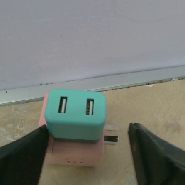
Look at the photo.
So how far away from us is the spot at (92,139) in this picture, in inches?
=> ~5.3in
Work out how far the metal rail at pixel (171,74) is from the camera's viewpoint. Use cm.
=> ~28.0cm
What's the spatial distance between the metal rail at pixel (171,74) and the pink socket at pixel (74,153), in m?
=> ~0.214m
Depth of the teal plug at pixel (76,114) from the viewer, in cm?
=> ~11.3cm
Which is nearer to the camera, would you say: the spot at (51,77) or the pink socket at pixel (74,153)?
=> The pink socket at pixel (74,153)
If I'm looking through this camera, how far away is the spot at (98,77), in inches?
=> ~10.9in
